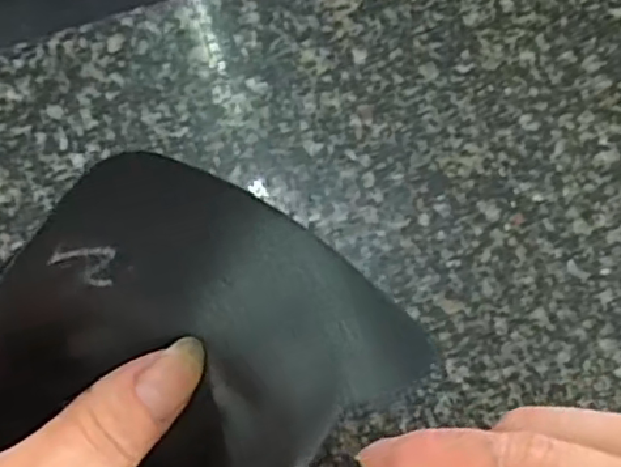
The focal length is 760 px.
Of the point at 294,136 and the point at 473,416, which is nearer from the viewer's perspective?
the point at 473,416

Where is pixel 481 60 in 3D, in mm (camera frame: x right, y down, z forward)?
(68, -69, 308)

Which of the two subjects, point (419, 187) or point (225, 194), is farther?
point (419, 187)

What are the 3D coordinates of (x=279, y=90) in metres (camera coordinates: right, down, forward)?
(-0.012, -0.056, 0.305)

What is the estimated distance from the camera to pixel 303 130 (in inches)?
11.83

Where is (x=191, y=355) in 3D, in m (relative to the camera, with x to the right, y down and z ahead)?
(-0.029, 0.029, 0.182)

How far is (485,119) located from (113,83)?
0.15m

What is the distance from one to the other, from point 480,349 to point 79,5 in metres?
0.22

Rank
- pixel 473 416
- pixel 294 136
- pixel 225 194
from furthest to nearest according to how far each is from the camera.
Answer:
1. pixel 294 136
2. pixel 473 416
3. pixel 225 194

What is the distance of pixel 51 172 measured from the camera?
296mm

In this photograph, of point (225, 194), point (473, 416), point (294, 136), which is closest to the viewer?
point (225, 194)

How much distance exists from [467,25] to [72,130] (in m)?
0.16

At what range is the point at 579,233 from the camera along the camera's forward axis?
29.0 cm

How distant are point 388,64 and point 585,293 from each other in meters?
0.12

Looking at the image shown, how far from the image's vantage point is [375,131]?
30.1 centimetres

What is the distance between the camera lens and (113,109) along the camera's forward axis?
0.30 metres

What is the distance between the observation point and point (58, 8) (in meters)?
0.33

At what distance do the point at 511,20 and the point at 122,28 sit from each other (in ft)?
0.52

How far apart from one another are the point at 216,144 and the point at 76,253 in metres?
0.14

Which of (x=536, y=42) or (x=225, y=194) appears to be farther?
(x=536, y=42)

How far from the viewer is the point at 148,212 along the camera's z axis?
0.16 metres

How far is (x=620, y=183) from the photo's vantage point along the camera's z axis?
295 mm

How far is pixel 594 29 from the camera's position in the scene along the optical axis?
31.0 centimetres
